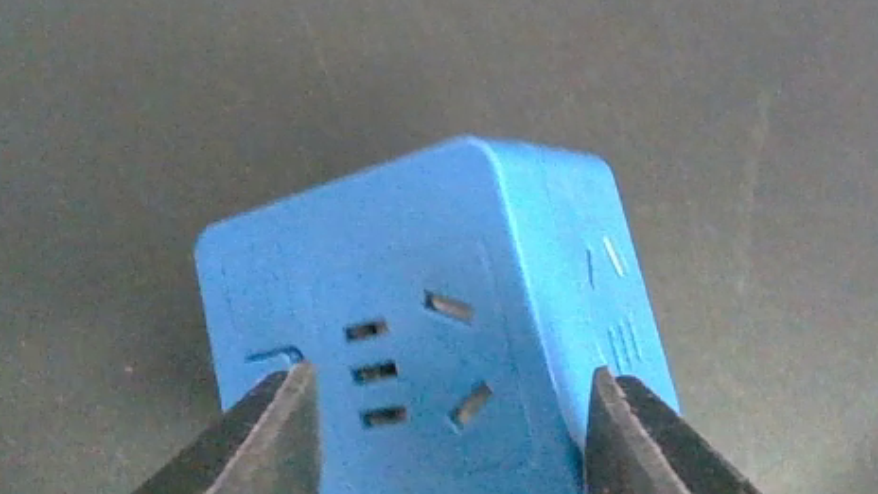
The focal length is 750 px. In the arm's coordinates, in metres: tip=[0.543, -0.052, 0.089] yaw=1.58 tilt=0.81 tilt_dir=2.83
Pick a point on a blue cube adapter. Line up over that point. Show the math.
Blue cube adapter: at (455, 282)
Spot straight below the gripper: (443, 412)
Offset right in the picture ≈ 0.000 m
Offset up in the picture ≈ 0.017 m
Picture right, in the arm's axes = (cos(yaw), sin(yaw)) = (cos(1.58), sin(1.58)) = (-0.009, 1.000)
Picture up, in the arm's axes = (-sin(yaw), cos(yaw)) = (-1.000, -0.009)
Move = offset right · picture right + offset up · picture up = 0.000 · (-0.009, 1.000) + 0.017 · (-1.000, -0.009) = (-0.017, 0.000) m
Goal = tip + move = (0.543, -0.052) + (-0.017, 0.000) = (0.526, -0.052) m
Length of the move = √((-0.017)² + 0.000²) = 0.017 m
Already lined up (within 0.02 m)? 0.017 < 0.02, so yes
